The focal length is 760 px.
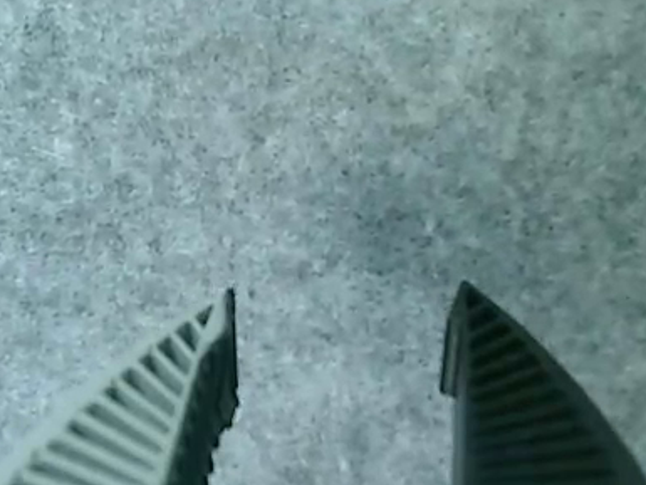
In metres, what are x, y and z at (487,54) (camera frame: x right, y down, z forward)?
(0.034, -0.038, 0.154)

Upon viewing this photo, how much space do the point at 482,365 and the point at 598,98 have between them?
0.239 feet

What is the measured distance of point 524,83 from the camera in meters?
0.154

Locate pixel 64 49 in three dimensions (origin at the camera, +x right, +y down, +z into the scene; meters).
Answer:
(-0.056, -0.042, 0.163)

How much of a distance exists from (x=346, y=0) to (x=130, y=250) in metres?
0.072

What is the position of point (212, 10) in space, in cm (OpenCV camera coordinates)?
(-2.3, -4.9, 15.8)

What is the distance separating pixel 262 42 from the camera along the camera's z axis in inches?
6.22

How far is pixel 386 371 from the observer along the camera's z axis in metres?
0.165

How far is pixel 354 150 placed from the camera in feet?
0.522

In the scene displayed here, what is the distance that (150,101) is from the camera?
16.3 cm

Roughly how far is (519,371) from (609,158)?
6.8 centimetres

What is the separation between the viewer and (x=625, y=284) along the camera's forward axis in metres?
0.157

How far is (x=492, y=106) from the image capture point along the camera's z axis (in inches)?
6.09

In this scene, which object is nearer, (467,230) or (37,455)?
(37,455)

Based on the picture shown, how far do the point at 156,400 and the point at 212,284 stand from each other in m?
0.065

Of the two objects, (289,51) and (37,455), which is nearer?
(37,455)

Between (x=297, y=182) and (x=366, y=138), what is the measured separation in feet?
0.057

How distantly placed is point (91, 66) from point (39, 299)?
0.054 meters

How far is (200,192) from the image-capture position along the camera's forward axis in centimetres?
16.4

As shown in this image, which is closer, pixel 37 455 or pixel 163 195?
pixel 37 455

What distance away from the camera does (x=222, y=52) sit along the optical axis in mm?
159
